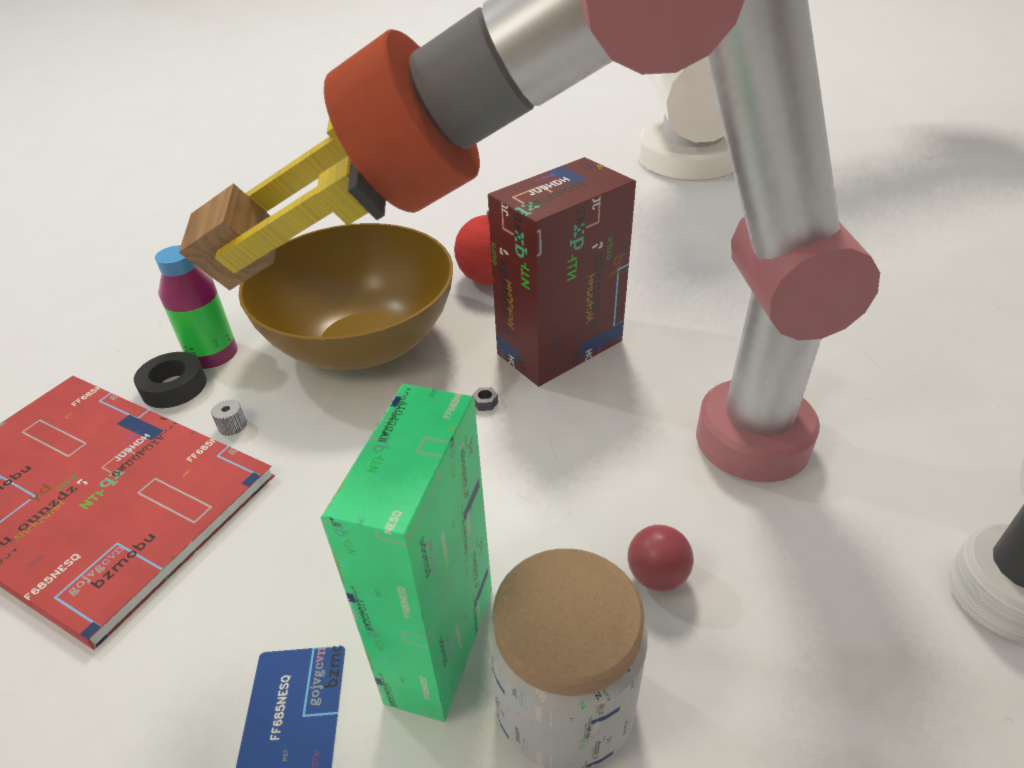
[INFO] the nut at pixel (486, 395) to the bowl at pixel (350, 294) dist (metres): 0.206
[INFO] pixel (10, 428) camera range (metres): 0.595
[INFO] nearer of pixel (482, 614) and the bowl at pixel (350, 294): pixel (482, 614)
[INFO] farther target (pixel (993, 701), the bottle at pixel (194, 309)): bottle at pixel (194, 309)
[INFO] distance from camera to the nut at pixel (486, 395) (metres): 0.619
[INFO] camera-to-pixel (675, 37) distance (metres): 0.297
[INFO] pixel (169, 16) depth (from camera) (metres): 1.656
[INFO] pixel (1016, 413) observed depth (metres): 0.586
